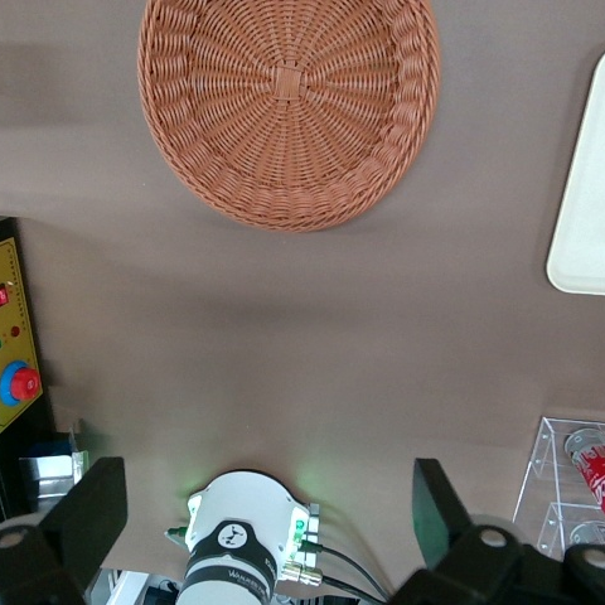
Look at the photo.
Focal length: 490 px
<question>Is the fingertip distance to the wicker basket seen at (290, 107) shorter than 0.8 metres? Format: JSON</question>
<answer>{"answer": true}</answer>
